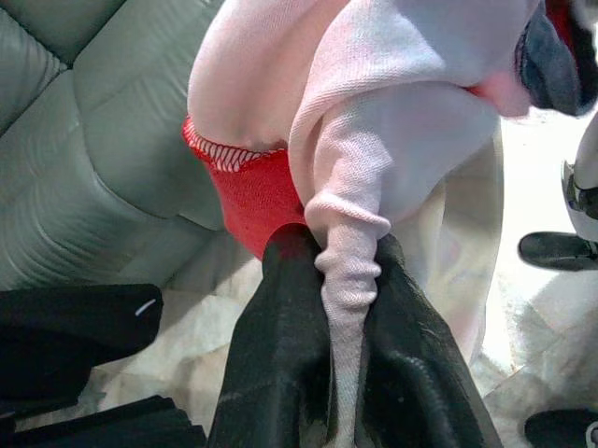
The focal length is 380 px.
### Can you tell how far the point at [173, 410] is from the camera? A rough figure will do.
29 inches

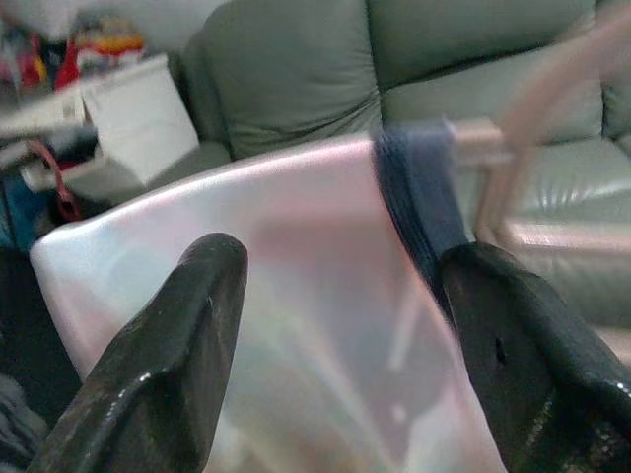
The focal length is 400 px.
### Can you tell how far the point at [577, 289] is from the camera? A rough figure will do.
24 inches

